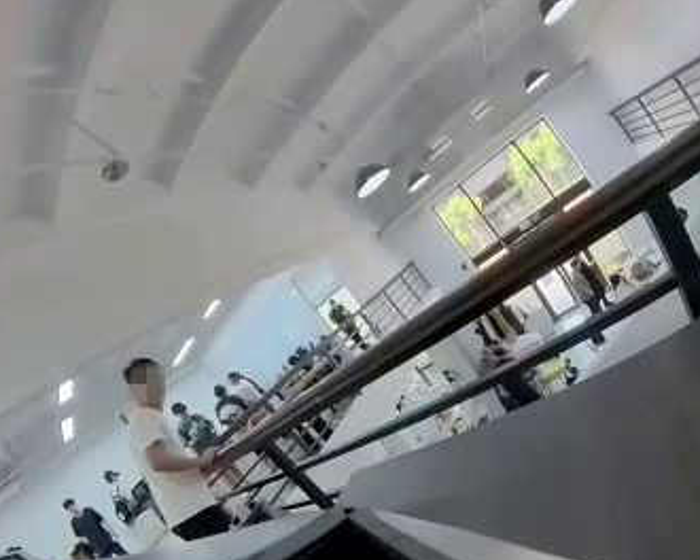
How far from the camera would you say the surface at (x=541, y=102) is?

571cm

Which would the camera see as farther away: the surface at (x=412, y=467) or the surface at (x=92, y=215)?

the surface at (x=92, y=215)

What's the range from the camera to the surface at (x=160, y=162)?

324cm

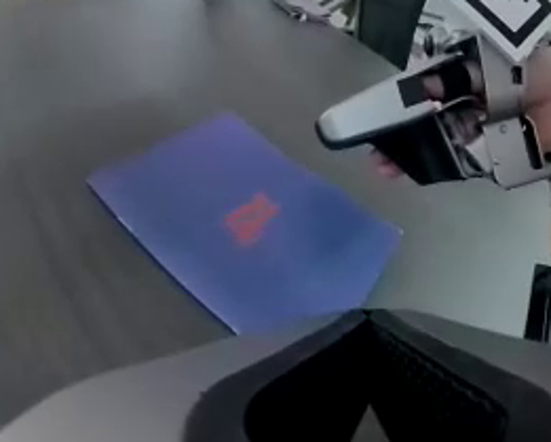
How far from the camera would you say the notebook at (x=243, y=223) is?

25cm

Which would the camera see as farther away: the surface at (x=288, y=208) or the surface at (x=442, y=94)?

the surface at (x=288, y=208)

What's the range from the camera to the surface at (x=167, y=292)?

22cm

